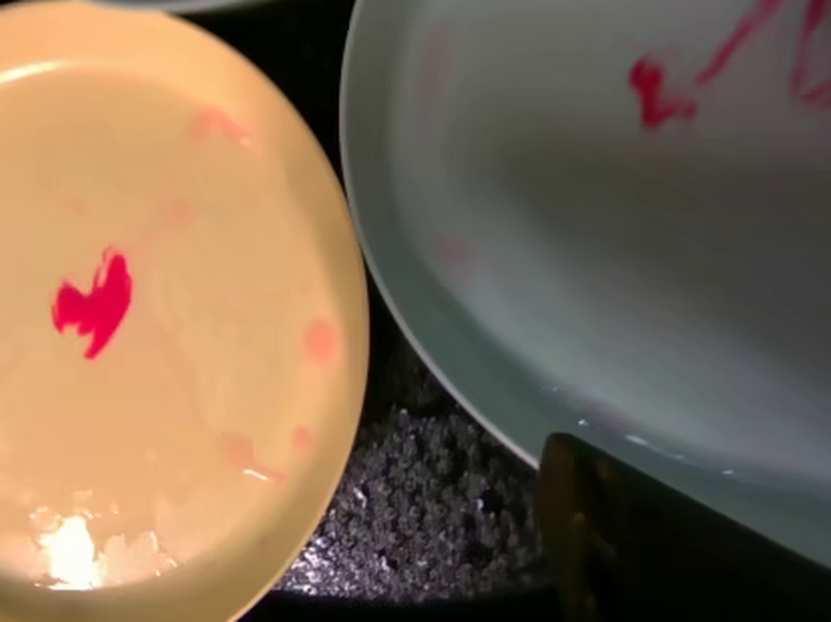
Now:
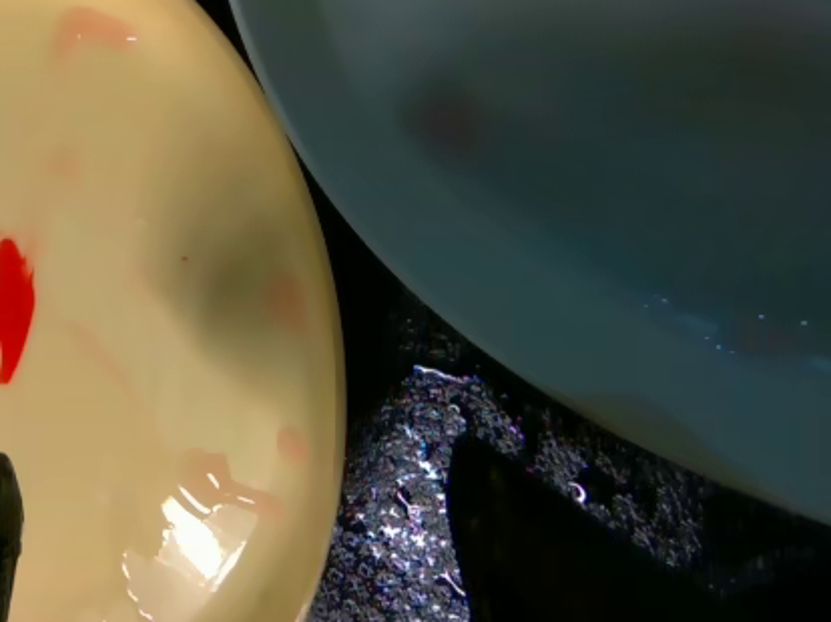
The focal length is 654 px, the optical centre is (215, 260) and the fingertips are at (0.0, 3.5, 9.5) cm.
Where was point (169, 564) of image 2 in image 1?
[191, 511]
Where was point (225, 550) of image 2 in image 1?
[237, 507]
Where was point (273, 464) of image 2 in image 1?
[287, 452]
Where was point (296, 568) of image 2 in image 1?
[291, 526]
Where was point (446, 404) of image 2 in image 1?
[407, 433]
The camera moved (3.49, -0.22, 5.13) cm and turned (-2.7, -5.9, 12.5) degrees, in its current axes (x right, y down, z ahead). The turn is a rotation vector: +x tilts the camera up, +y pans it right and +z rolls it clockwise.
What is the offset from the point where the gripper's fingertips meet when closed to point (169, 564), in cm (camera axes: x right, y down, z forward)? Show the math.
Same point in image 1: (191, 511)
Lens distortion: small
Without the rotation = (191, 511) rotated by (2.7, 5.9, -12.5) degrees = (309, 470)
Disparity in x = 309 - 169 = 140 px
Pixels from centre = 309 - 215 = 94 px
Depth = (focal length * move right - pixels from centre * move ahead) / disparity = (654 * 3.49 - 94 * 5.13) / 140 = (2282.46 - 482.22) / 140 = 1800.24 / 140 = 12.9 cm
Right of the camera = (x - centre x) * depth / focal length = (169 - 215) * 12.9 / 654 = -0.9 cm
Down from the camera = (y - centre y) * depth / focal length = (564 - 260) * 12.9 / 654 = 6.0 cm
From the fingertips = (right, down, depth) - fingertips = (-0.9, 6.0, 12.9) - (0.0, 3.5, 9.5) = (-0.9, 2.5, 3.4) cm
If I closed now, would that point be between the fingertips? no
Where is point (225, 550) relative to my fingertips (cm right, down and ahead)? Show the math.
Same point in image 1: (237, 507)
Lens distortion: small
Without the rotation = (237, 507) rotated by (2.7, 5.9, -12.5) degrees = (353, 458)
Disparity in x = 353 - 225 = 128 px
Pixels from centre = 353 - 215 = 138 px
Depth = (focal length * move right - pixels from centre * move ahead) / disparity = (654 * 3.49 - 138 * 5.13) / 128 = (2282.46 - 707.94) / 128 = 1574.52 / 128 = 12.3 cm
Right of the camera = (x - centre x) * depth / focal length = (225 - 215) * 12.3 / 654 = 0.2 cm
Down from the camera = (y - centre y) * depth / focal length = (550 - 260) * 12.3 / 654 = 5.5 cm
From the fingertips = (right, down, depth) - fingertips = (0.2, 5.5, 12.3) - (0.0, 3.5, 9.5) = (0.2, 2.0, 2.8) cm
If I closed now, would that point be between the fingertips? no
